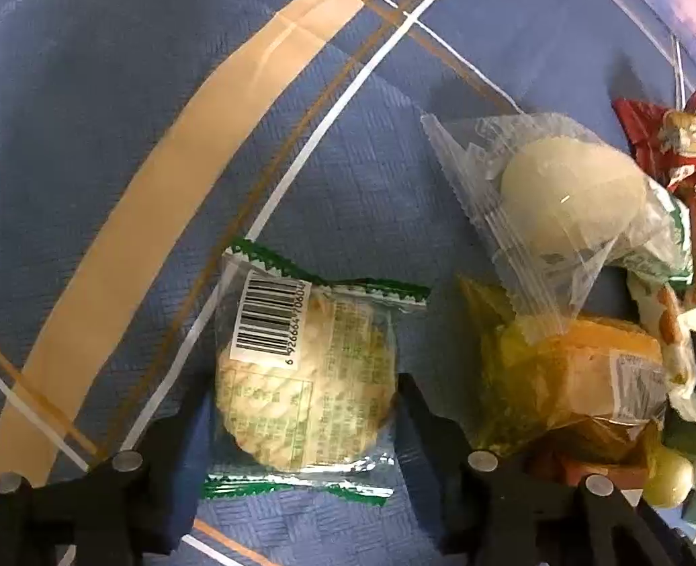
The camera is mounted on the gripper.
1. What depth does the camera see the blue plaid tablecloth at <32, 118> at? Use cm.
Approximately 10.8 centimetres.
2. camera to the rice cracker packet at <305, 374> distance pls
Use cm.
10.6 centimetres, roughly.
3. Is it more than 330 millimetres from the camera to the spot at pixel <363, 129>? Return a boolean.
False
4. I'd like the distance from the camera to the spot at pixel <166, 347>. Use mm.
About 114 millimetres.
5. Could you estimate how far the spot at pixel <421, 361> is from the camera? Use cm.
Somewhere near 13.6 centimetres.
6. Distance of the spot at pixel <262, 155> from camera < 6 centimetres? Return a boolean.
False
